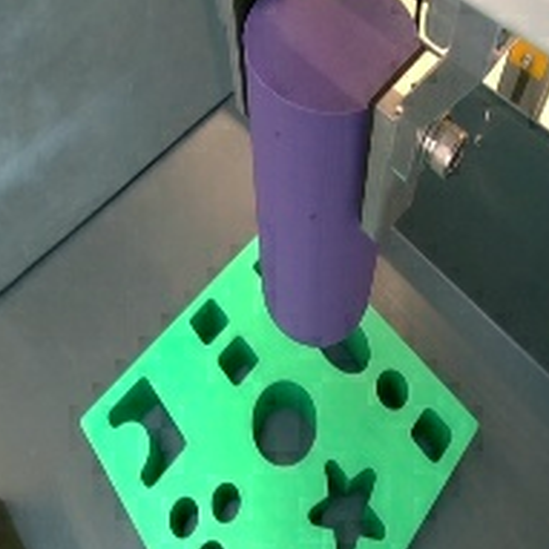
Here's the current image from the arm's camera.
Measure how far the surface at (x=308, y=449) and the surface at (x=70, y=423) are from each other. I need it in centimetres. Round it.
22 centimetres

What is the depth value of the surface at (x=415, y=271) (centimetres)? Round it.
47 centimetres

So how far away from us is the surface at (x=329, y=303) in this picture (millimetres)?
161 millimetres

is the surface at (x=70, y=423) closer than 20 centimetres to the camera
nope

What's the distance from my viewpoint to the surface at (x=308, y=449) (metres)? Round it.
0.39 metres

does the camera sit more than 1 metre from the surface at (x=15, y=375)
nope

